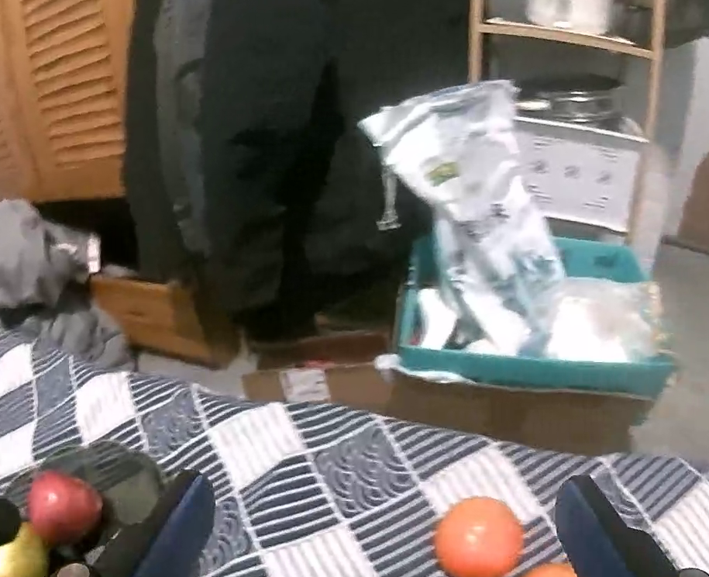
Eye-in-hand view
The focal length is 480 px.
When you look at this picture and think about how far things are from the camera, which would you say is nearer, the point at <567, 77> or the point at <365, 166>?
point at <365, 166>
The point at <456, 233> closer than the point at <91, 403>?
no
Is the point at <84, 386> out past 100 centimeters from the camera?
no
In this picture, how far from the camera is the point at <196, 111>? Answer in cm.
59.6
